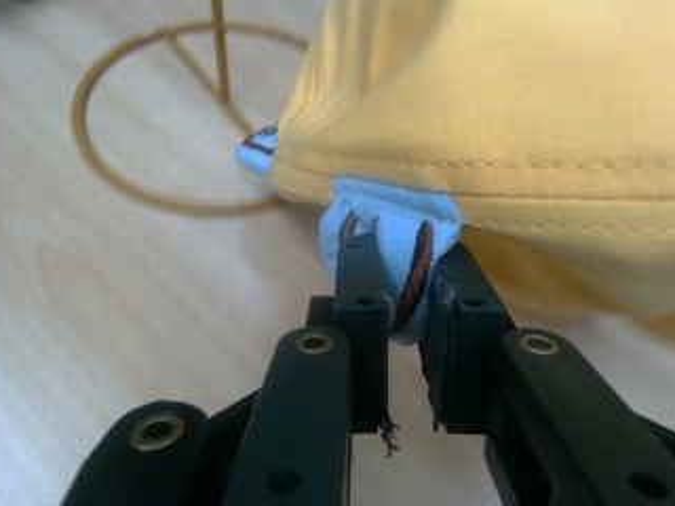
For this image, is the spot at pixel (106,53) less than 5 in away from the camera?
no
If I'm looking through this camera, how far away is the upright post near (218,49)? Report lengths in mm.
Relative to the camera, the upright post near (218,49) sits at a depth of 245 mm.
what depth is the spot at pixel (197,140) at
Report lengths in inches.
The spot at pixel (197,140) appears at a camera distance of 9.9 in.
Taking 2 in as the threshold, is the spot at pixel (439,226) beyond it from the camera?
yes
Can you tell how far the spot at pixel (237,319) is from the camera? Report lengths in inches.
Measured from the camera, the spot at pixel (237,319) is 7.8 in away.
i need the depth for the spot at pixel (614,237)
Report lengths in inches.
The spot at pixel (614,237) appears at a camera distance of 3.1 in.
